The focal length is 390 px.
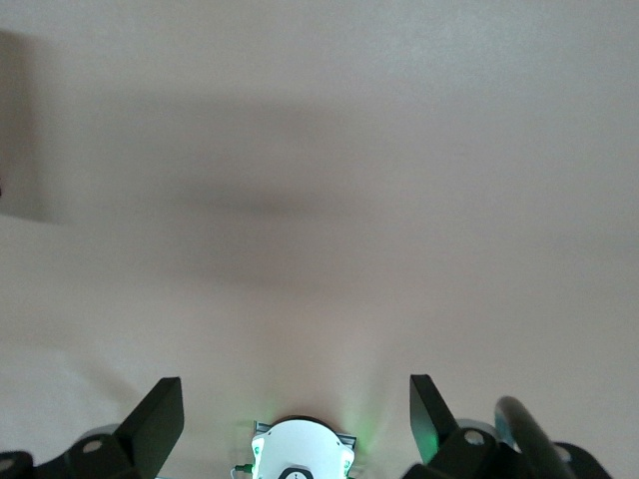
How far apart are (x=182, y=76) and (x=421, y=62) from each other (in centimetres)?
29.0

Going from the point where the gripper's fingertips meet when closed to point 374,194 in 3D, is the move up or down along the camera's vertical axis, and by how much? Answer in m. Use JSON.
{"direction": "up", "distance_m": 0.122}

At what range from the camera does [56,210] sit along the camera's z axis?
1.865 ft

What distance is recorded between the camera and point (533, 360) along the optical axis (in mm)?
597

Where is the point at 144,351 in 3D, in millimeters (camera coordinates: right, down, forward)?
(-309, 193, 668)

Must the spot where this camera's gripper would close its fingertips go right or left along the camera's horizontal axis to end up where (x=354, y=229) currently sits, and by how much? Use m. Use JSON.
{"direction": "right", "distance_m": 0.056}

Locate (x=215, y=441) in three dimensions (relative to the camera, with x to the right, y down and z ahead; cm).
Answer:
(-20.8, 39.1, 74.7)

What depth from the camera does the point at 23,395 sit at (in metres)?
0.745

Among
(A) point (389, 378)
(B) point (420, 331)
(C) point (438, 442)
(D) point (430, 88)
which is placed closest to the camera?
(C) point (438, 442)

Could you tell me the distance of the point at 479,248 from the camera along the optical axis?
1.739 feet

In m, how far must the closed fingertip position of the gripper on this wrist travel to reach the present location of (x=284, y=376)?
0.528

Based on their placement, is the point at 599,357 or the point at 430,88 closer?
the point at 430,88

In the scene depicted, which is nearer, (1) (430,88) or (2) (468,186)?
(1) (430,88)

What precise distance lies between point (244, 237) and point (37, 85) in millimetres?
329

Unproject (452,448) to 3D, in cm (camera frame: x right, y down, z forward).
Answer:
(3.6, 5.7, 10.5)

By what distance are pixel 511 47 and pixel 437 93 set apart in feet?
0.296

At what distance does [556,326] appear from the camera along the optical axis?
0.568 metres

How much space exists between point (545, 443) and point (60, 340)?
0.784m

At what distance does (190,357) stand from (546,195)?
0.602m

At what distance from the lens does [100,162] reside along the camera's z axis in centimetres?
53.2

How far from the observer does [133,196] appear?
0.548 metres

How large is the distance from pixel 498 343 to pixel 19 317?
2.622 feet

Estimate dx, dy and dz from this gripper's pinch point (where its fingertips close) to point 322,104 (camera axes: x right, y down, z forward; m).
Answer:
(0.012, -0.227, 0.309)

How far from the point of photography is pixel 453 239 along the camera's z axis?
529mm

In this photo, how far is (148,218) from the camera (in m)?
0.560

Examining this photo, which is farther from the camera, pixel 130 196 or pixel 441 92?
pixel 130 196

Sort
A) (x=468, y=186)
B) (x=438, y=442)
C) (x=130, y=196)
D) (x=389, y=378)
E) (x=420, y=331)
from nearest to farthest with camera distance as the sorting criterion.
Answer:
(x=438, y=442)
(x=468, y=186)
(x=130, y=196)
(x=420, y=331)
(x=389, y=378)
